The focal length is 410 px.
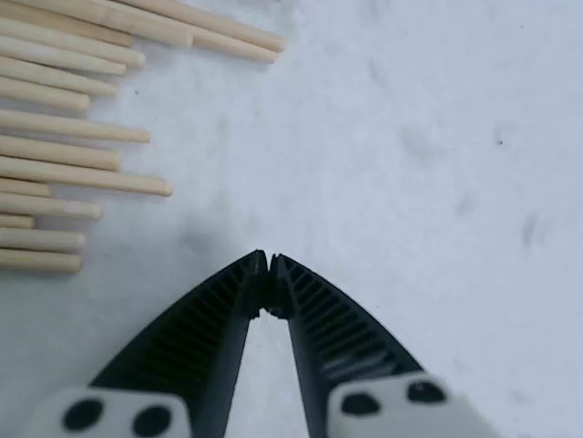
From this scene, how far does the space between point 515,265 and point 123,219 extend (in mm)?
172

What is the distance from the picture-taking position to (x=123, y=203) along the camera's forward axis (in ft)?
0.46

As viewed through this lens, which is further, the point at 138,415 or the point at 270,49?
the point at 270,49

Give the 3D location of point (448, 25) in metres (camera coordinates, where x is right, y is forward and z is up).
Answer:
(0.068, 0.187, 0.088)

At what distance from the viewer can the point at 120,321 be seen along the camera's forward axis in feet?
0.45

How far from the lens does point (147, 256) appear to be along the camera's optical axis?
142 millimetres

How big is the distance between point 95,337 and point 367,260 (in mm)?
103

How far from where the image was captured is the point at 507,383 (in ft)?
0.62

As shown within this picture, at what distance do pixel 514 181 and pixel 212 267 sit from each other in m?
0.15

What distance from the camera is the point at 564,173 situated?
0.20 metres

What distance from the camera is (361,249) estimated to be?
0.557 ft

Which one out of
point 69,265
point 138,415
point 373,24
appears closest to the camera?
point 138,415

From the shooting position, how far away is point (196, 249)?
0.15 m

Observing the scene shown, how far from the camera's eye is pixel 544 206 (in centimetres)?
19.9

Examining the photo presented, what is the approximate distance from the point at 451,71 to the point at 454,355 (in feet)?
0.42

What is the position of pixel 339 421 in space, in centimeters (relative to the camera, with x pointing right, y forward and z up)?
(0.7, 7.2, -3.5)

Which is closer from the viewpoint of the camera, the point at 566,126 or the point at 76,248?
the point at 76,248

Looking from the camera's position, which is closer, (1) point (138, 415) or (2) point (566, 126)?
(1) point (138, 415)

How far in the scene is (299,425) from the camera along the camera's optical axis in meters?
0.16

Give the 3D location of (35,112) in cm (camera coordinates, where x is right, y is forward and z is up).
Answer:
(-8.5, 13.3, 3.4)

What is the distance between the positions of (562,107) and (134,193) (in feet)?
0.67

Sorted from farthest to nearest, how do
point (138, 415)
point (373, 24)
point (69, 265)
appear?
point (373, 24)
point (69, 265)
point (138, 415)

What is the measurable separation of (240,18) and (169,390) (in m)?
0.13
